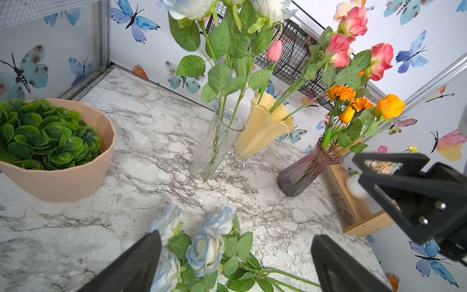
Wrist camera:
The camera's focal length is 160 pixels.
**If a reach ended at the pink bud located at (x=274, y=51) instead of the broad green leaf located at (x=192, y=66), which way must the arm go to fix it, left or right?**
left

**Which edge of the image, left or right, should be trimmed inward to remove the broad green leaf while keeping the pink bud?**
left

